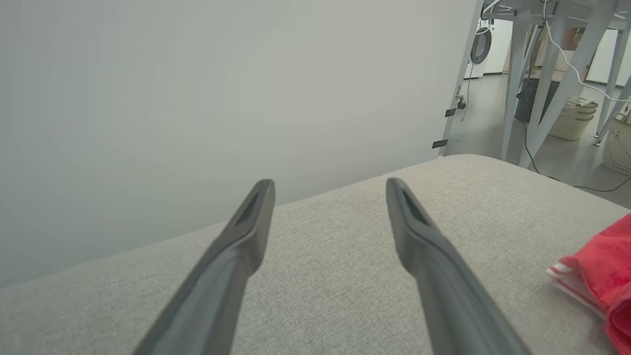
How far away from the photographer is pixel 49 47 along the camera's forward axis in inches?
13.48

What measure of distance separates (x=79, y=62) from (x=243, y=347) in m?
0.41

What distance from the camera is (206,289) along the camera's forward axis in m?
0.06

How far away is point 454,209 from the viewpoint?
1.242 feet

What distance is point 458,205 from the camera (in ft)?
1.28

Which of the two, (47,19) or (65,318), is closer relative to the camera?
(65,318)

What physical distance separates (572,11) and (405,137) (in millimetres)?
1475

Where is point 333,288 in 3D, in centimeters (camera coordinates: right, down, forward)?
(1.5, 9.7, 25.1)

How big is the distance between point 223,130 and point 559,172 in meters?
1.96

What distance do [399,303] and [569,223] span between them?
295 mm

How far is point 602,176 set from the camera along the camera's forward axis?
5.240 ft

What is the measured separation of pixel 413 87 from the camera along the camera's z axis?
68.5cm

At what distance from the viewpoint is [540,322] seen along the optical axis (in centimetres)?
22.6

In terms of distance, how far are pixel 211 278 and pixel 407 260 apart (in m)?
0.06

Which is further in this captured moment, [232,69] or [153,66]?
[232,69]

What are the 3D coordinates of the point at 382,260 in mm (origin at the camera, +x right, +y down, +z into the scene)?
(67, 82, 284)

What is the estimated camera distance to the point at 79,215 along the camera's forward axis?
44.7 centimetres

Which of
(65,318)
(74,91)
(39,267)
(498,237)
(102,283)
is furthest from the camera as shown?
(39,267)

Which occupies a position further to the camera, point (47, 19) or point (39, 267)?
point (39, 267)

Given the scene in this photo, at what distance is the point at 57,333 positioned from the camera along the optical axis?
0.674 feet

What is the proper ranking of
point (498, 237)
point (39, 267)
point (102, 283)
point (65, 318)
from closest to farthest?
point (65, 318), point (102, 283), point (498, 237), point (39, 267)

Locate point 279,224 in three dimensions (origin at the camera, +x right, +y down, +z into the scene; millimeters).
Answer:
(-44, 57, 347)

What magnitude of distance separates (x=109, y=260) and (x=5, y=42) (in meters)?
0.30
